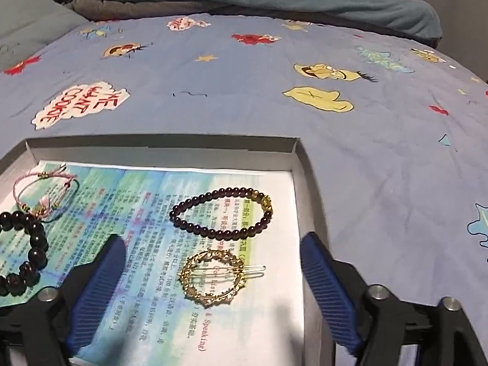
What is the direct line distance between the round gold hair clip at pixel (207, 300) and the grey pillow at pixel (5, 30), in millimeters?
1063 millimeters

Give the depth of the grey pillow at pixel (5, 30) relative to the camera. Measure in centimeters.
68.6 centimeters

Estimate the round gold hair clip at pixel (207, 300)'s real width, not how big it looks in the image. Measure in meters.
0.040 meters

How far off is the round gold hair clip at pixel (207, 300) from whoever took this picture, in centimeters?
15.0 centimeters

